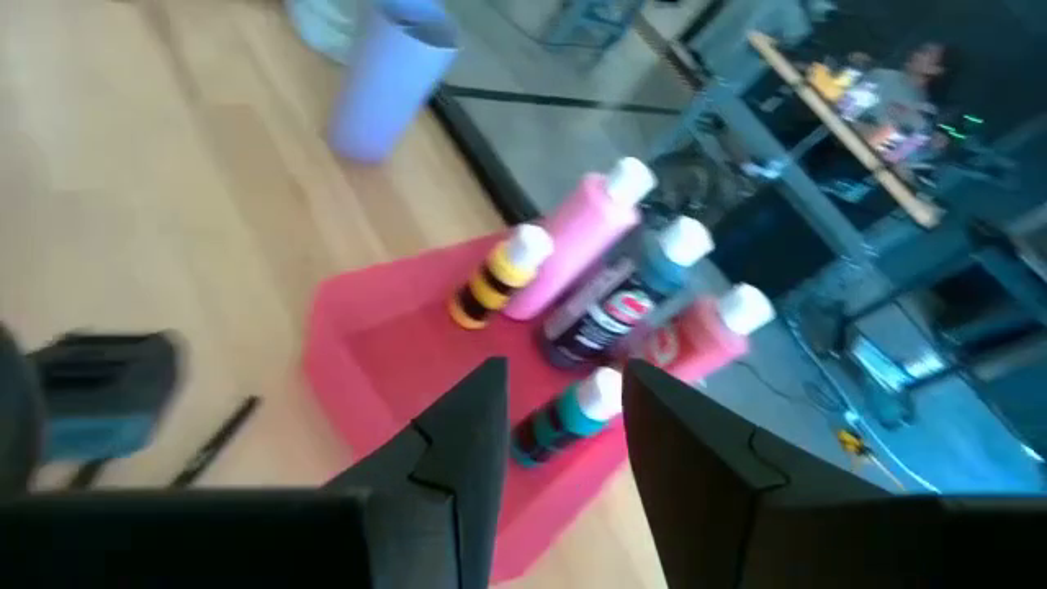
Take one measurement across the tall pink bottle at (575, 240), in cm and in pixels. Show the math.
Physical size ≈ 4.7 cm
Endpoints: (551, 216), (595, 260)
Size in the image = √((595 - 551)² + (260 - 216)²) = 62 px
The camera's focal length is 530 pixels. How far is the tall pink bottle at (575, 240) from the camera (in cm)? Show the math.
Depth = focal length × physical size / size in the image = 530 × 4.7 / 62 = 40.2 cm
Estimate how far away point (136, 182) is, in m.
0.336
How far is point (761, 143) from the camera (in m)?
2.732
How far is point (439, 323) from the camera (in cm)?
41.0
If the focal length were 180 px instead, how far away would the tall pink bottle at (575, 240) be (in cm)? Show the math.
Depth = focal length × physical size / size in the image = 180 × 4.7 / 62 = 13.6 cm
